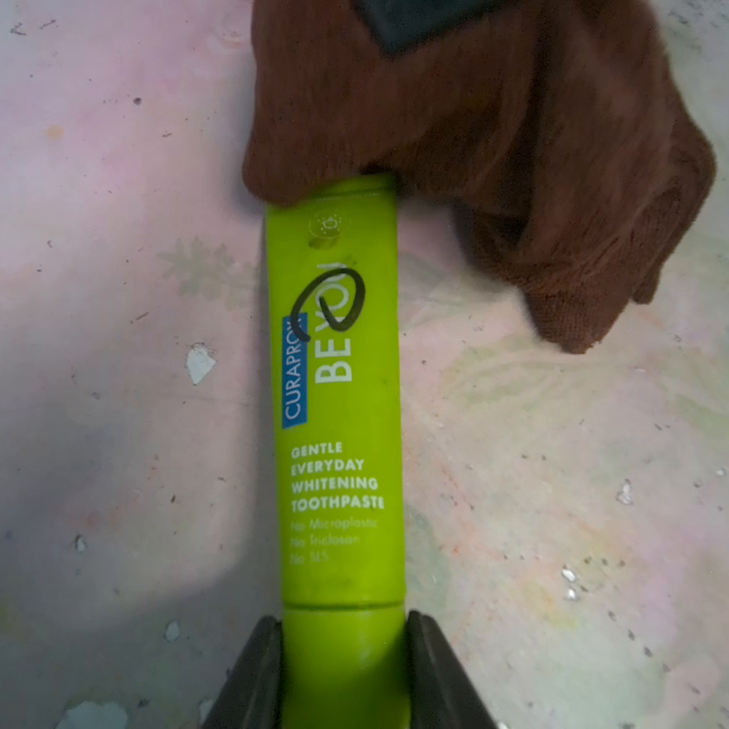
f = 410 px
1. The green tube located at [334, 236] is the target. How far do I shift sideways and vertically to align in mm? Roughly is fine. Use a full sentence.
Depth aside, aligning with the green tube located at [334, 236] needs a move of 3 mm to the left and 71 mm up.
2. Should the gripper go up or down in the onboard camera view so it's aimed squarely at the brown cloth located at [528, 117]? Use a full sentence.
As shown by the wrist cam, the gripper reaches the brown cloth located at [528, 117] in aim by moving up.
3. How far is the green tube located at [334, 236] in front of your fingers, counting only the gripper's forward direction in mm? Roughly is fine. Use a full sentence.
The green tube located at [334, 236] lies ahead of the gripper tips, along the gripper axis, by 51 mm.
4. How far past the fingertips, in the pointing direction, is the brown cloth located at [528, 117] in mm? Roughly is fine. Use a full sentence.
Along the tool axis, the brown cloth located at [528, 117] sits beyond the tool tip by 39 mm.
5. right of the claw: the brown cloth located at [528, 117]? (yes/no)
yes
